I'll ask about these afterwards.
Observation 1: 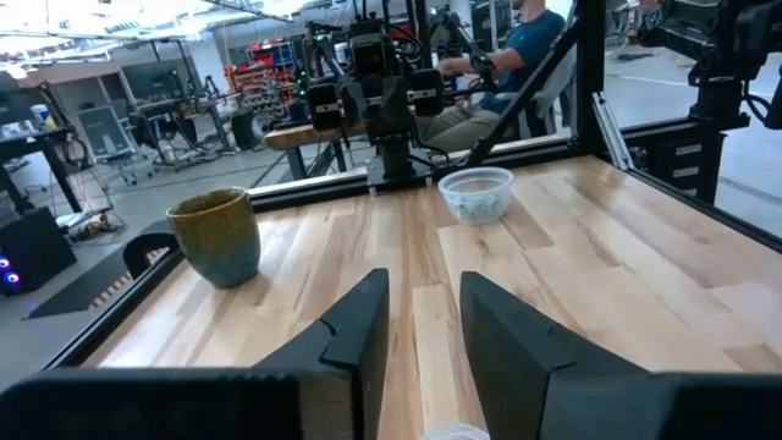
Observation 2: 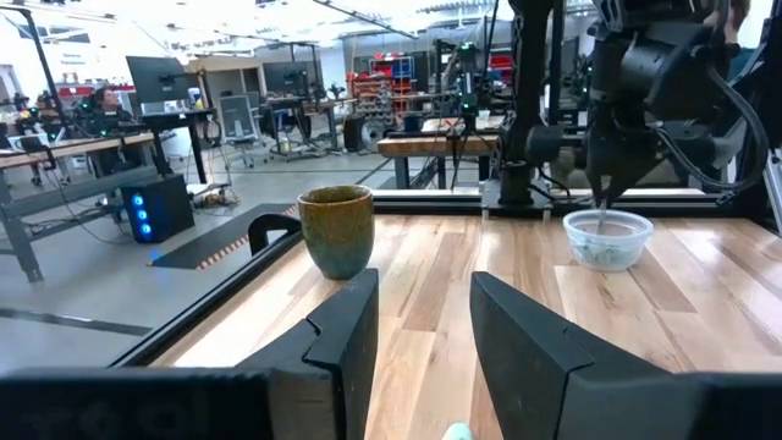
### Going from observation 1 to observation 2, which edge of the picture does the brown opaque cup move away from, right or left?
left

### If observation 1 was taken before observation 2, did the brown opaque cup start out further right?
no

